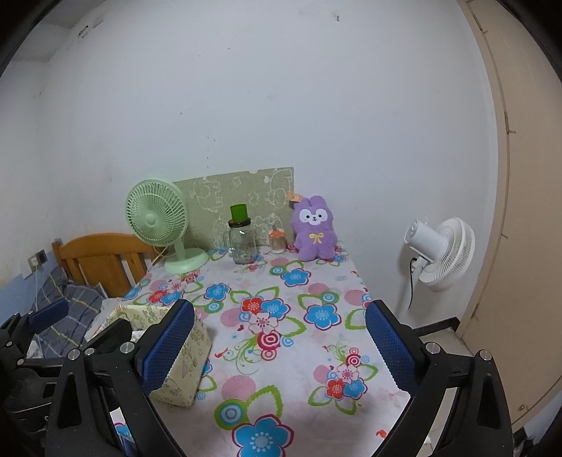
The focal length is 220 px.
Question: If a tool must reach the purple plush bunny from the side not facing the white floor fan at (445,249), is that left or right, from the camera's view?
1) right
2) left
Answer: 2

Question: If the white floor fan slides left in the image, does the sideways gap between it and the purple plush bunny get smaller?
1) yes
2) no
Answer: 1

